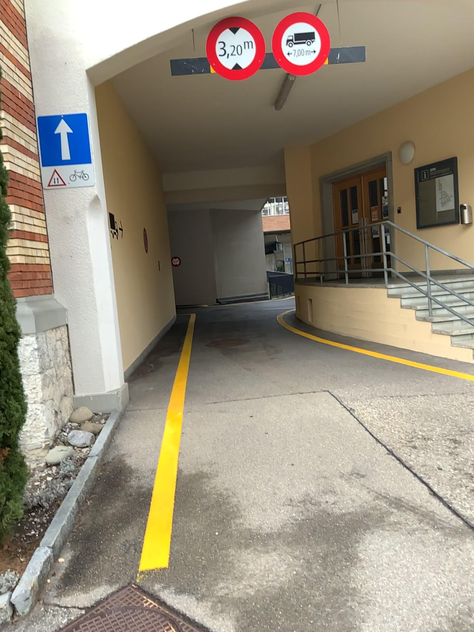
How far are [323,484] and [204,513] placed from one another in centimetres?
82

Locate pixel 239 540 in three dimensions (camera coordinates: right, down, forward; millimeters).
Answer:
(20, 1289, 2924)

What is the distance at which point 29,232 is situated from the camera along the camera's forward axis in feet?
15.1

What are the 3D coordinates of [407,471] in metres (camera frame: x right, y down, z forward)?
(1.16, 1.10, 3.55)

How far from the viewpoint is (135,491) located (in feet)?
11.9

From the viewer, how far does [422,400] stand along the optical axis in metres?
4.93

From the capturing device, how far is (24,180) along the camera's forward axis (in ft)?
14.8

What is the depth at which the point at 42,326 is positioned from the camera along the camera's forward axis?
4.77m

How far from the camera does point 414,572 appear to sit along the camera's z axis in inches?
98.3

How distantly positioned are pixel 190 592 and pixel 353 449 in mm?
1885

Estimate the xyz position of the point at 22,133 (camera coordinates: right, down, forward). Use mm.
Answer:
(-1783, -1466, 4383)

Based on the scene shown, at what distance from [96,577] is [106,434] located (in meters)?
1.95

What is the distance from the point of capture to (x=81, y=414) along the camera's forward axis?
496 centimetres

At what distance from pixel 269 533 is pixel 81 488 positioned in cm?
142

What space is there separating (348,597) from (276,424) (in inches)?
91.2

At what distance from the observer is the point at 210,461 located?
4012mm

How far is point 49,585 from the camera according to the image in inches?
106
